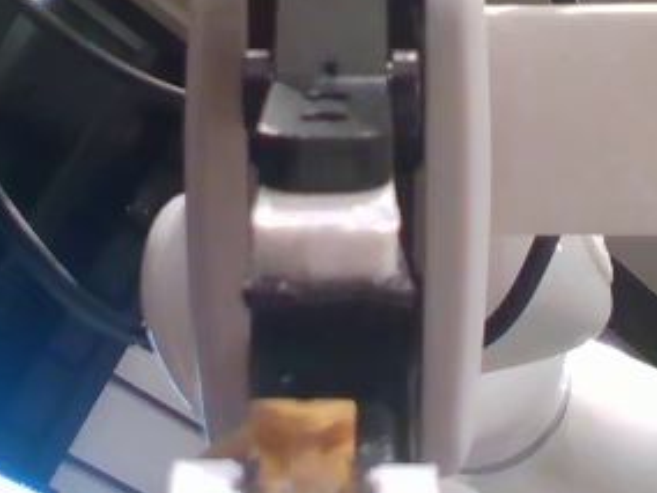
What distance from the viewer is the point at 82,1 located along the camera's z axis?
2.834 meters

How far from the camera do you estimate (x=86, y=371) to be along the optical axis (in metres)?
2.978

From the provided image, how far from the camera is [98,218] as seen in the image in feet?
10.061

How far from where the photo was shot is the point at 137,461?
287.5 centimetres

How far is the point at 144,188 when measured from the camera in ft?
10.216

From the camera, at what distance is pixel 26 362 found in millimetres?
2968

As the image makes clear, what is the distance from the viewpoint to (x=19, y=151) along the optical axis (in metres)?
2.985

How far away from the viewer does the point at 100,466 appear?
284.3 centimetres

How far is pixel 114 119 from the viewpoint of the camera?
3078 mm
